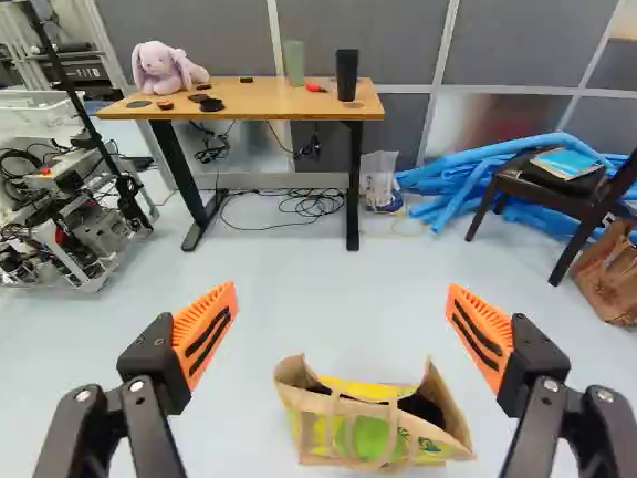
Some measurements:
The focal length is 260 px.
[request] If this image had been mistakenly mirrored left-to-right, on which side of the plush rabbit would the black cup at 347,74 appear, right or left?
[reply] Left
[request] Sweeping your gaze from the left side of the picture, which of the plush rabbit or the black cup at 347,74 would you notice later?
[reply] The black cup
